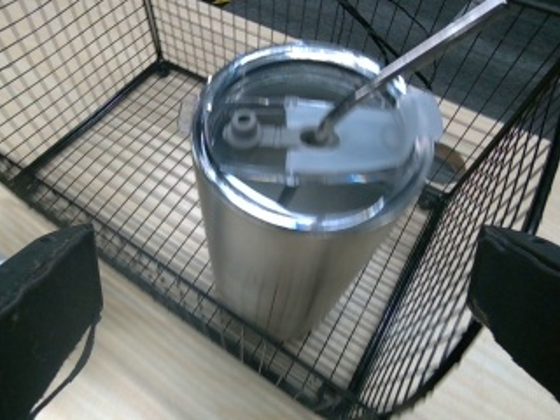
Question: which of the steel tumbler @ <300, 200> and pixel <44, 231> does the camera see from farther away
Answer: Pixel <44, 231>, I'd say.

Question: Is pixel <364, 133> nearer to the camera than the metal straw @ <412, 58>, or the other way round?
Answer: It looks like the metal straw @ <412, 58> is nearer.

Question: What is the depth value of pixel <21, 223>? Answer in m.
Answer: 0.297 m or so.

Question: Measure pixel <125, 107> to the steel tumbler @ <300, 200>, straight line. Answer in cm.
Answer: Close to 30.7 cm.

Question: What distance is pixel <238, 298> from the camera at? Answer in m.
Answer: Somewhere near 0.193 m.

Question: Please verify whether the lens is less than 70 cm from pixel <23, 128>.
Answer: yes

